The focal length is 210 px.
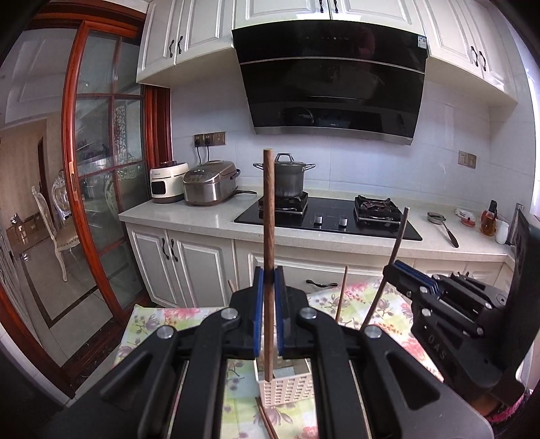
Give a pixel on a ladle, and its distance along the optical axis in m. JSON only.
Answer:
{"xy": [446, 226], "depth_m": 0.718}

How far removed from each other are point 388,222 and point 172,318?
906 mm

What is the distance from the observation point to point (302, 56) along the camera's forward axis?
0.722 m

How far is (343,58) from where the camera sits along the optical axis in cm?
67.7

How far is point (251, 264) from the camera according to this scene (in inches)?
34.45

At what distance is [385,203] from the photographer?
0.920 meters

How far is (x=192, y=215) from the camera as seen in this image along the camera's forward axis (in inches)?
38.13

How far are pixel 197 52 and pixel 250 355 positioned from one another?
1.224 meters

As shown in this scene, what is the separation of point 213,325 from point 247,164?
132.5 centimetres

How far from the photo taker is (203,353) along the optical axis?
0.055 m

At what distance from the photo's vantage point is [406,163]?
1.025 m

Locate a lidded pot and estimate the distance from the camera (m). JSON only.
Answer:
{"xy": [289, 176], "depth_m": 0.913}

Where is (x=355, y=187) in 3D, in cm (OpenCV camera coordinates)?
(52.9, -20.9, 118.1)

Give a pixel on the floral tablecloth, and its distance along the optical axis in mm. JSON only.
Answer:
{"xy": [155, 321], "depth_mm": 462}

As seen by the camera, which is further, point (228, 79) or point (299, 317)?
point (228, 79)

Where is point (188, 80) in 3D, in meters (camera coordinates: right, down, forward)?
(-0.566, -0.993, 1.129)

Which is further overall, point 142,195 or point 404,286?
point 142,195

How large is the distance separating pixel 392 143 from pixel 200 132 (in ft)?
4.167

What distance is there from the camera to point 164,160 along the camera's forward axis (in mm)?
1425

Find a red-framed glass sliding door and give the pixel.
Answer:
(101, 169)

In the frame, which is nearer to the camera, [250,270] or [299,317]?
[299,317]

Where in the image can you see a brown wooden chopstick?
(268, 209)

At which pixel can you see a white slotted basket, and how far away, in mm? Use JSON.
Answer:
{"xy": [287, 388], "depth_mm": 244}
